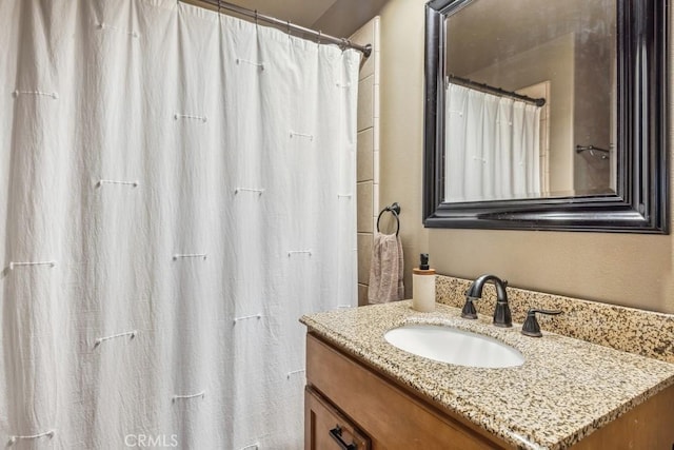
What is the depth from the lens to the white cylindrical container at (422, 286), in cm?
114.5
